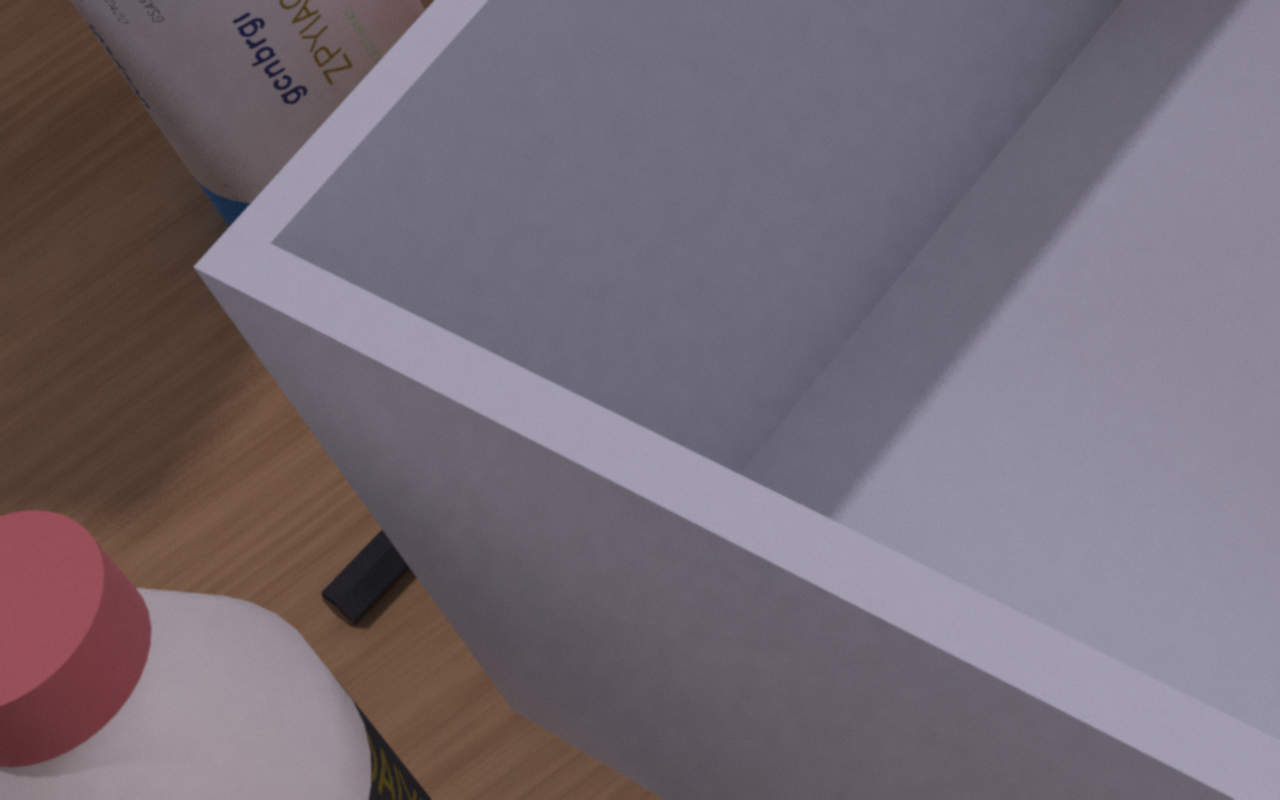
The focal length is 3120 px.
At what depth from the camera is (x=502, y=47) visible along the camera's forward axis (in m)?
0.448

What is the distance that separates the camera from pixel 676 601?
1.329ft

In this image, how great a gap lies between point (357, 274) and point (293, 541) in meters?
0.125

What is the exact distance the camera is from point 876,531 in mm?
512

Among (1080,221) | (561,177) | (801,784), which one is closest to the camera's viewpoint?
(801,784)

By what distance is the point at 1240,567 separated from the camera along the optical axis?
48.4cm

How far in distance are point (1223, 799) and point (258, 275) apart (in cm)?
16.0

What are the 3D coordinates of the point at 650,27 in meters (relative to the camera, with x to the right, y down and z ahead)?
(0.002, -0.056, 0.471)

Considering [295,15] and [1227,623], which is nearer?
[1227,623]

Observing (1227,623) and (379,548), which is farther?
(379,548)

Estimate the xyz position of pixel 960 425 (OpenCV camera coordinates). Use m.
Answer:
(0.053, 0.004, 0.519)

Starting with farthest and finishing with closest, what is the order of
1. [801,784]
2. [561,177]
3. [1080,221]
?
[1080,221]
[561,177]
[801,784]

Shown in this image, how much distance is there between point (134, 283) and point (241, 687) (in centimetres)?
22.3

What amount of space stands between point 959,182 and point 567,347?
3.81 inches

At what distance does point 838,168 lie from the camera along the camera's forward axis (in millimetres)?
518

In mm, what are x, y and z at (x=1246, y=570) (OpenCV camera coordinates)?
(94, 26, 483)

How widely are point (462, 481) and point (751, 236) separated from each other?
3.88 inches

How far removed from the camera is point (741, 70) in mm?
490

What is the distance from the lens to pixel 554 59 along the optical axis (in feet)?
1.501

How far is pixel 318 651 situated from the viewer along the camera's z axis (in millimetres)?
542

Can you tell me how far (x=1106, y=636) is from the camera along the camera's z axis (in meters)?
0.485

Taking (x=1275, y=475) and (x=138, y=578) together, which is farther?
(x=138, y=578)

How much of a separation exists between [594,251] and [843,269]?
6.5 centimetres
